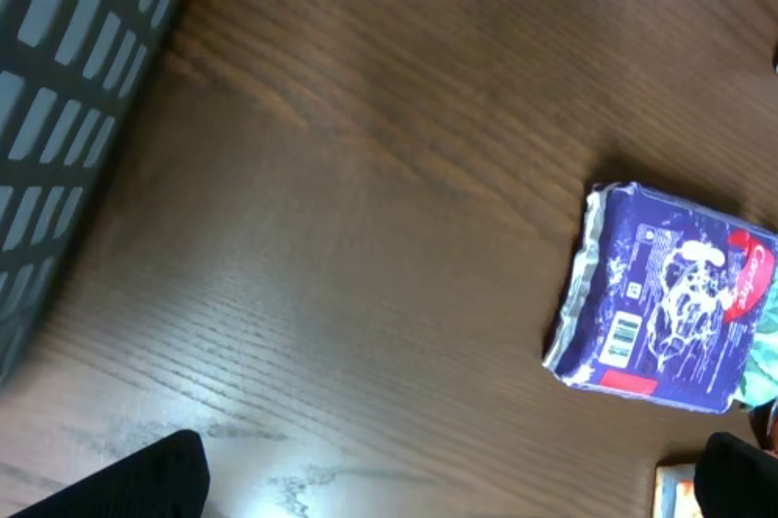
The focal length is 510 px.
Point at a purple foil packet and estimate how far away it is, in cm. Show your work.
Location: (672, 272)
Edges: (629, 396), (691, 203)
Apparent size = sqrt((691 - 629)**2 + (396 - 203)**2) = 203 px
Actual size ~ 12.4 cm
Distance = focal length * actual size / apparent size = 510 * 12.4 / 203 = 31.2 cm
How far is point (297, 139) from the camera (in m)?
0.30
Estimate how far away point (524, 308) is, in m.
0.35
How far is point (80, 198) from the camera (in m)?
0.27
